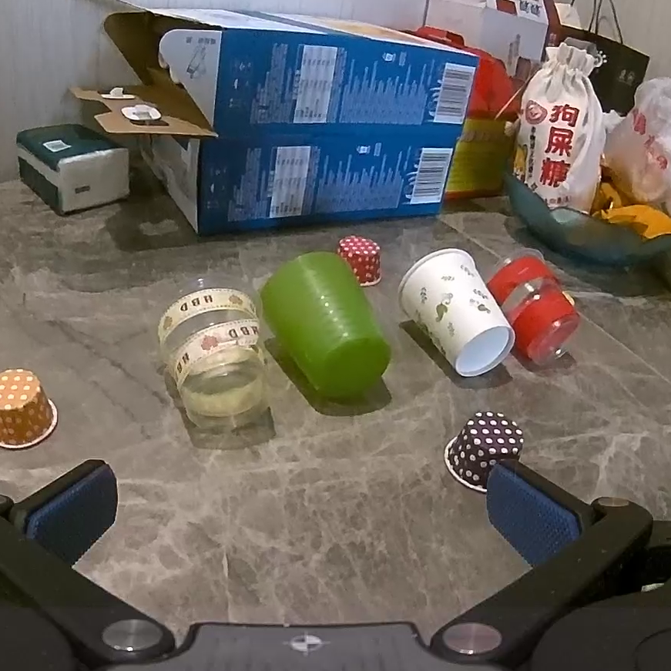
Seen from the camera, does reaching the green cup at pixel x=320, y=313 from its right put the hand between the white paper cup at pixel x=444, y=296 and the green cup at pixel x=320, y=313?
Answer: Yes.
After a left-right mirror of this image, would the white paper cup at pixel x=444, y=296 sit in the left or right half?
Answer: Left.
